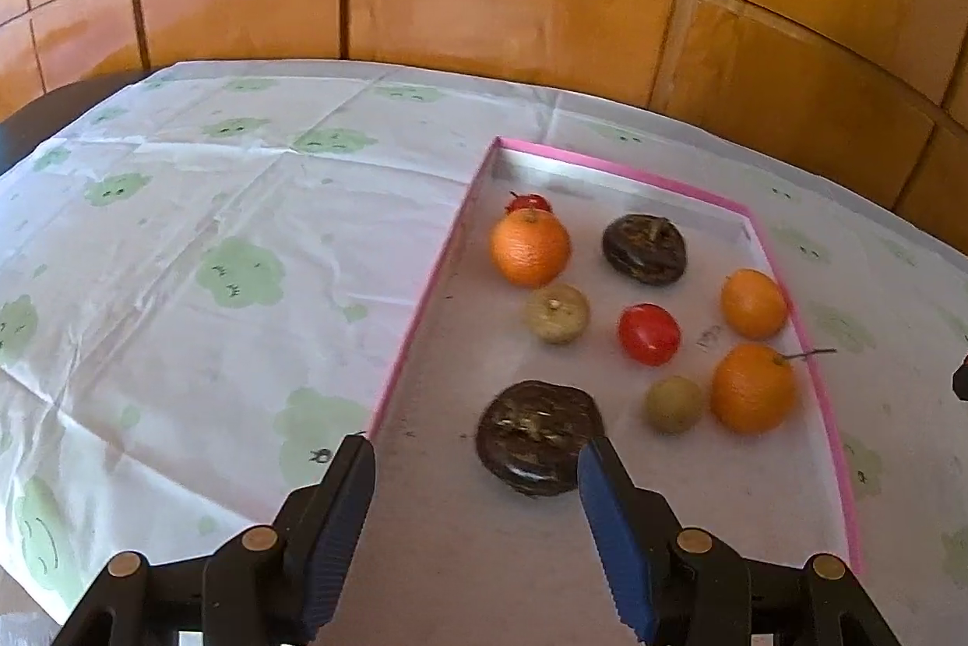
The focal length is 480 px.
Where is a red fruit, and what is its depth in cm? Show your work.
Location: (649, 333)
Opposite edges: (639, 362), (657, 306)
Size in pixels = √((657 - 639)² + (362 - 306)²) = 59 px
True size ≈ 2.6 cm
Depth = focal length · true size / size in pixels = 480 · 2.6 / 59 = 21.2 cm
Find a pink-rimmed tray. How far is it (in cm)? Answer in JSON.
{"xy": [476, 597], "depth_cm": 13.7}
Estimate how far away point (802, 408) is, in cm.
18.9
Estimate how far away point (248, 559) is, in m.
0.067
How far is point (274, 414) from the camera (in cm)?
17.9
